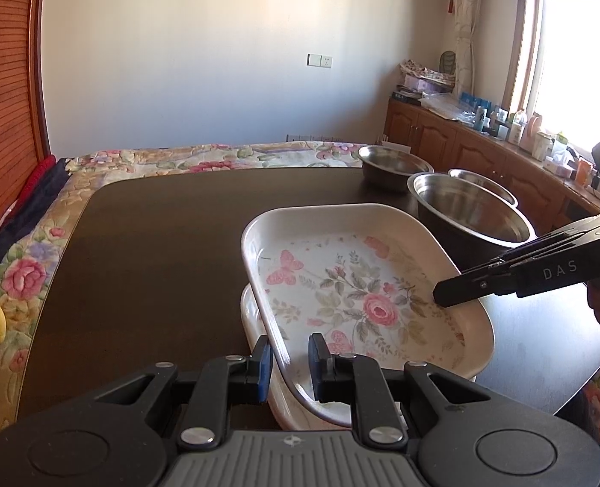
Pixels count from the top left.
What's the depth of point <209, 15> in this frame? Approximately 154.7 centimetres.
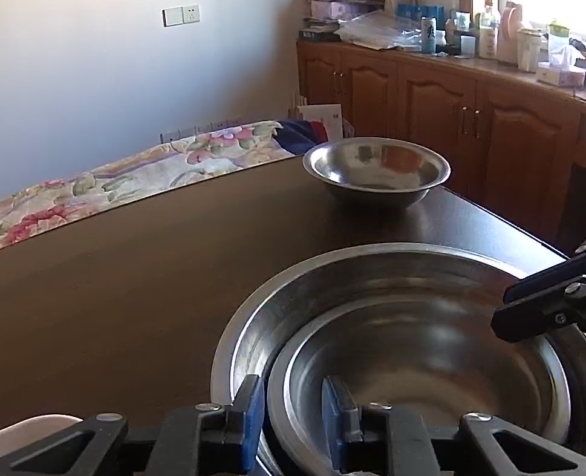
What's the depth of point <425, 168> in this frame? Approximately 41.7 centimetres.
